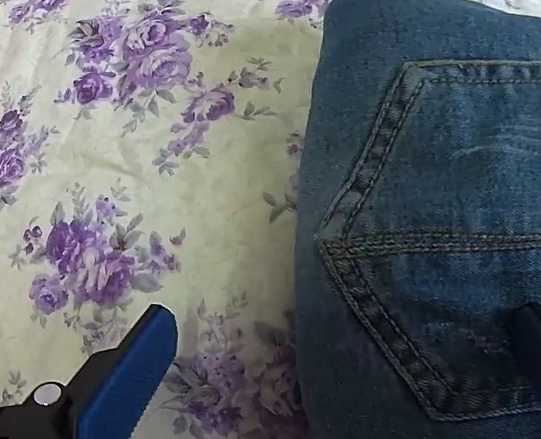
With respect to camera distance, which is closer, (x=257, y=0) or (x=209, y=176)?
(x=209, y=176)

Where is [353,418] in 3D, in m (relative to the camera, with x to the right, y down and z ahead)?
(0.020, 0.053, 0.097)

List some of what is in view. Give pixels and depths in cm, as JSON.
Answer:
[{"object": "pants", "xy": [486, 238], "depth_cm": 9.6}]

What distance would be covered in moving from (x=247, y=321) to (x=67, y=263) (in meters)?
0.072

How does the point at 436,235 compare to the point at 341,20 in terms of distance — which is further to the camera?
the point at 341,20

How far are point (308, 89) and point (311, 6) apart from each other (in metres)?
0.051

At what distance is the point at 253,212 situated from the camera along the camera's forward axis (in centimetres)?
14.6

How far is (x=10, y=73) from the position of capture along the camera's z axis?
0.167m

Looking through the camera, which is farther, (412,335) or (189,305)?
(189,305)

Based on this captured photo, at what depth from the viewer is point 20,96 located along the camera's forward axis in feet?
0.537

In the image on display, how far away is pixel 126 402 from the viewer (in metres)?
0.085

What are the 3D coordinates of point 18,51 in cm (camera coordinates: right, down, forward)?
(-13.6, -8.3, 17.0)

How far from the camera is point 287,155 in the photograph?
15.3 cm

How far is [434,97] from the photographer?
0.343 ft

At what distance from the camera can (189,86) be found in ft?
0.534

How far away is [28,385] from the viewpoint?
0.413ft

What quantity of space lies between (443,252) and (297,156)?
0.073m

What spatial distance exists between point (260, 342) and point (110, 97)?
11.8 cm
